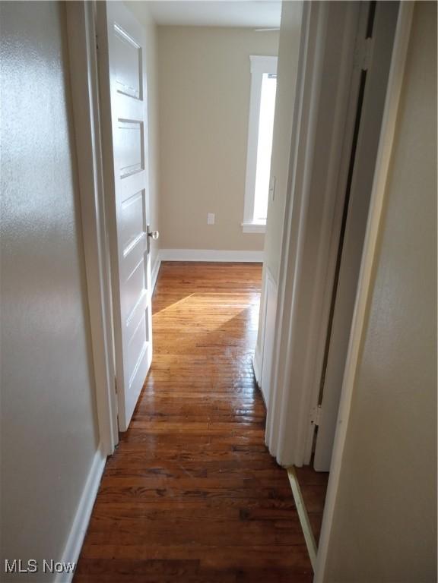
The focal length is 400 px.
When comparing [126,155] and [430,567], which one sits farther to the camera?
[126,155]

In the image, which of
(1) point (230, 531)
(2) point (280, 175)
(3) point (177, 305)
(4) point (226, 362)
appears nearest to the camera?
(1) point (230, 531)

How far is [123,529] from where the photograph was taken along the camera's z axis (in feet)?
5.04

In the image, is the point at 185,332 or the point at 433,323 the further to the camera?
the point at 185,332

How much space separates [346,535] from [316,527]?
0.53m

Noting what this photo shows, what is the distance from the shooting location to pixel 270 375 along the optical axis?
1.93 metres

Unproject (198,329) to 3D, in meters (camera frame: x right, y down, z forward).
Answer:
(-0.16, 0.30, 3.17)

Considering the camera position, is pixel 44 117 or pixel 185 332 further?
pixel 185 332

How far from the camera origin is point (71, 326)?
1.38 m

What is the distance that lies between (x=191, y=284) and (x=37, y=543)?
10.2 feet

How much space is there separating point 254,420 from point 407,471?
1443 mm

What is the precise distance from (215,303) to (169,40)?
273 centimetres

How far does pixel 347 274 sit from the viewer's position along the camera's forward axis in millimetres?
1514

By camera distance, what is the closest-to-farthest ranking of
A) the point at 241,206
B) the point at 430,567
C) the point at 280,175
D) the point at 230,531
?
1. the point at 430,567
2. the point at 230,531
3. the point at 280,175
4. the point at 241,206

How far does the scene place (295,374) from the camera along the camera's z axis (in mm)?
1692

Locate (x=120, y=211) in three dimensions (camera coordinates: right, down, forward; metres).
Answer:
(-0.42, -0.35, 1.72)

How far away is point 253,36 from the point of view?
4090 millimetres

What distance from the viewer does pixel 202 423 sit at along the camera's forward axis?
213cm

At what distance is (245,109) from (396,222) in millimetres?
3926

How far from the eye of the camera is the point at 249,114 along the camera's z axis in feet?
14.2

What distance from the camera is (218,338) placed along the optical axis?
119 inches

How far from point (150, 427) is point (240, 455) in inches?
19.5

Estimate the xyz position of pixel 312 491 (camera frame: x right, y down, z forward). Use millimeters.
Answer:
(404, 861, 1719)
